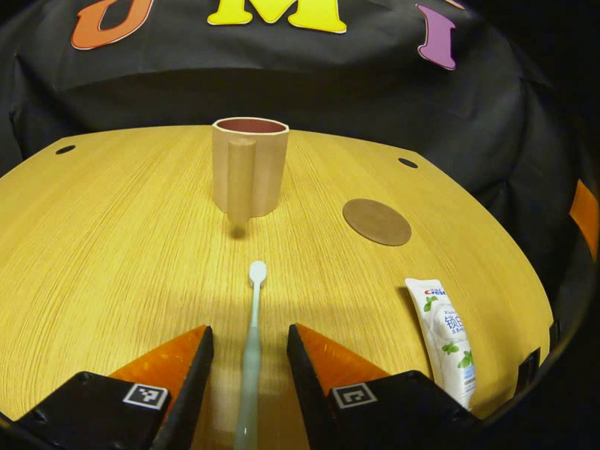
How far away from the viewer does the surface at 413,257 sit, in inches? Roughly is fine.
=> 9 in.
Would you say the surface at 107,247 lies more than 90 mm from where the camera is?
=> Yes.
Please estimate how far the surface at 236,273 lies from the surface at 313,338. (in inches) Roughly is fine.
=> 3 in.
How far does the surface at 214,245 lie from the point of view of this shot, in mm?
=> 200 mm.
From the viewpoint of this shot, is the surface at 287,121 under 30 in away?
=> Yes.
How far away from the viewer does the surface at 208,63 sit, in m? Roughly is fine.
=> 0.40 m.
